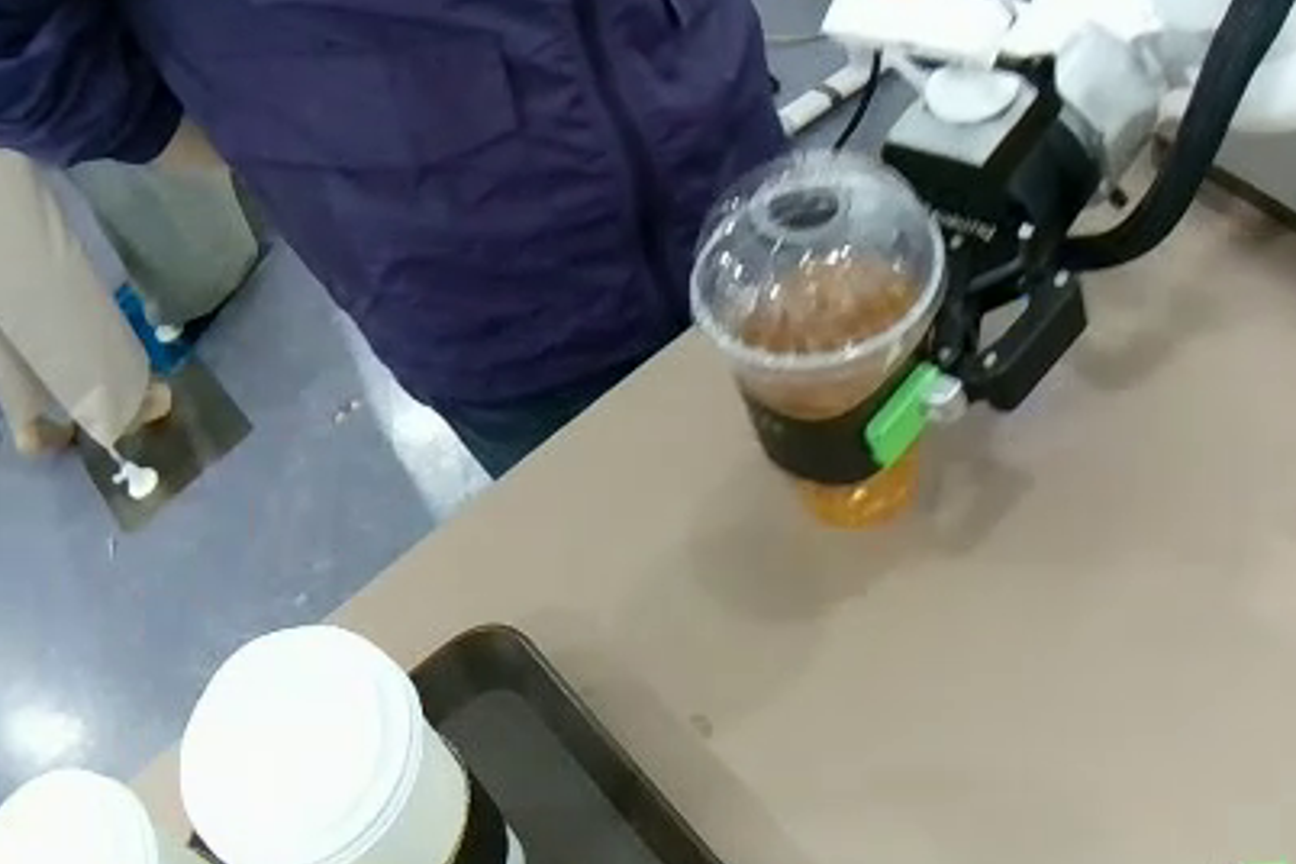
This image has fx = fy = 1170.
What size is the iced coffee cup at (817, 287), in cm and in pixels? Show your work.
True span: about 12.9 cm
Opposite edges: (791, 475), (836, 156)
Span in pixels = sqrt((836 - 791)^2 + (475 - 156)^2) = 322 px
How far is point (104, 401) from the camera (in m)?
1.861
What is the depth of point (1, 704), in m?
1.788
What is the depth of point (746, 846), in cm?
50.1
